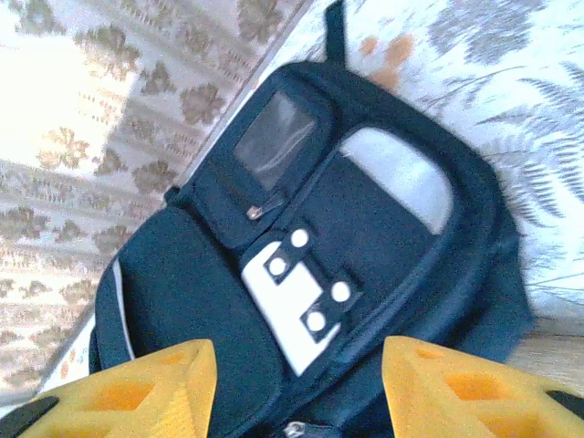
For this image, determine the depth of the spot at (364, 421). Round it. Roughly 23 centimeters.
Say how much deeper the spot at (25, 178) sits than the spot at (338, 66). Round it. Roughly 13 centimeters.
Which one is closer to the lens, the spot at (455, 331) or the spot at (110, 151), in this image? The spot at (455, 331).
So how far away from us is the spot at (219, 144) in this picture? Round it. Roughly 40 centimeters.
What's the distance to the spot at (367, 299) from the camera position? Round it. Roughly 24 centimeters.
